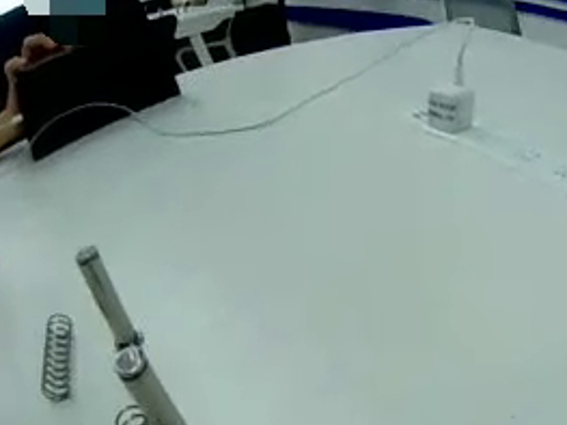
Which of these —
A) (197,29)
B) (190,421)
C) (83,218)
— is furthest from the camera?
(197,29)

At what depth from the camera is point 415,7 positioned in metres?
2.641

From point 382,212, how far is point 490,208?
0.072 meters

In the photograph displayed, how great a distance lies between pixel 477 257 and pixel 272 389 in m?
0.135

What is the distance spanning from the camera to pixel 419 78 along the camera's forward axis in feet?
1.840

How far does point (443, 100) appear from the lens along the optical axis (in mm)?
376

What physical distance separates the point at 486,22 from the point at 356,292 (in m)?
1.859

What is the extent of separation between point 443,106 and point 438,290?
0.713 ft

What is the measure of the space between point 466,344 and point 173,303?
157 millimetres

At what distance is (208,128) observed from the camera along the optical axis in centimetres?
48.4

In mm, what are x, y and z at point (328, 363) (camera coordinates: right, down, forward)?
(18, 65, 191)

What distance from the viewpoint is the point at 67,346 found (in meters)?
0.225

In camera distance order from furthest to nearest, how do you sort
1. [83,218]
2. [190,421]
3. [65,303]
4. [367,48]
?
[367,48], [83,218], [65,303], [190,421]

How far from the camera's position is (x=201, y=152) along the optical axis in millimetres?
428

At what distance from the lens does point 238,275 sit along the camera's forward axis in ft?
0.844

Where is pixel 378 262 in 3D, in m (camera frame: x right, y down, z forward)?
(0.052, 0.027, 0.246)

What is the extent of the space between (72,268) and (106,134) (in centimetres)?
29.4

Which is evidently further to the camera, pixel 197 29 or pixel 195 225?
pixel 197 29

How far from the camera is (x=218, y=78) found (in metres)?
0.680

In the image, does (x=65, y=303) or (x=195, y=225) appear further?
(x=195, y=225)

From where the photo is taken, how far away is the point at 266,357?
201mm

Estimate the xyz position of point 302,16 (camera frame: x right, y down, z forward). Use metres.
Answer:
(0.048, -1.750, 3.854)

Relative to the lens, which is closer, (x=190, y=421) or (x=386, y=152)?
(x=190, y=421)
